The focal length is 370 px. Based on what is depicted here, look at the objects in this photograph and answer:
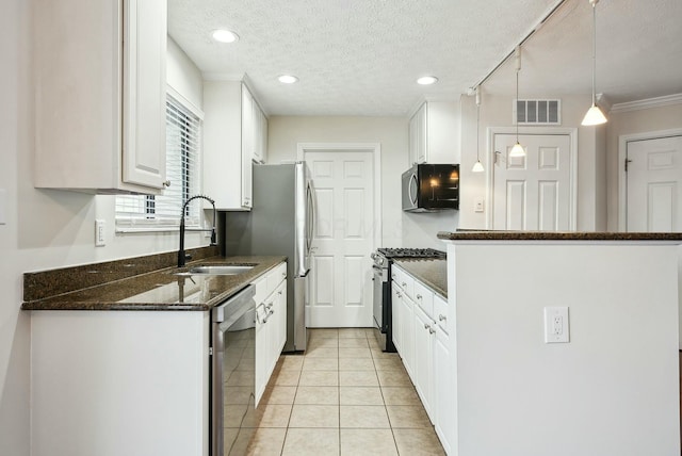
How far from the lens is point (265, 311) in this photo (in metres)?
2.40

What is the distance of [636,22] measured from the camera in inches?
91.7

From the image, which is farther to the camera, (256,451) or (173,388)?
(256,451)

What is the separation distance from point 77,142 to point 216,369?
964 millimetres

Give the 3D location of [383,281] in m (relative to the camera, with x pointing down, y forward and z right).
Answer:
(0.49, 3.41, 0.39)

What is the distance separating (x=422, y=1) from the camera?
2.06 meters

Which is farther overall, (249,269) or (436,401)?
(249,269)

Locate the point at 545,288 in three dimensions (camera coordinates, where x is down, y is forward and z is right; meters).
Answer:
(0.23, 1.45, 0.79)

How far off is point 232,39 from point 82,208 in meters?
1.49

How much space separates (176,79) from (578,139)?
358 centimetres

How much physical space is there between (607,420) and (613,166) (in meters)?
3.16

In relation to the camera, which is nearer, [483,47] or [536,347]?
[536,347]

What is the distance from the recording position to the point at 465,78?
3172 mm

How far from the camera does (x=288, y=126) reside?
4246 millimetres

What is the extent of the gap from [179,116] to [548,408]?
2.71 m

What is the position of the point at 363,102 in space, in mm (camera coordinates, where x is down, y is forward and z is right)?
(-1271, 3771, 233)

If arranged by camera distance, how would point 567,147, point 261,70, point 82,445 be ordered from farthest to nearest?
point 567,147, point 261,70, point 82,445

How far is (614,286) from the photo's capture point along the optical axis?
4.75ft

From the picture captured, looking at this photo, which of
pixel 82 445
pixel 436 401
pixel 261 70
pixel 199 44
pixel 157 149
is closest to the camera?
pixel 82 445

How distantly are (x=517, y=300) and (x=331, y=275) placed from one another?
296cm

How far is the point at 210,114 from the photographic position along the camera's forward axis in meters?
3.04

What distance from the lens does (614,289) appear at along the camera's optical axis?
1447 mm

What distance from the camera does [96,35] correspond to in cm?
132
